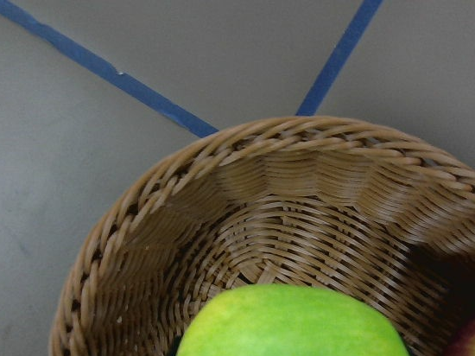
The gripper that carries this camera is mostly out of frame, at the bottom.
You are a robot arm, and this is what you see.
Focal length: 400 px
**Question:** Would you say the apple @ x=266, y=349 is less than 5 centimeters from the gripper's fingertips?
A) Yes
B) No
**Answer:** A)

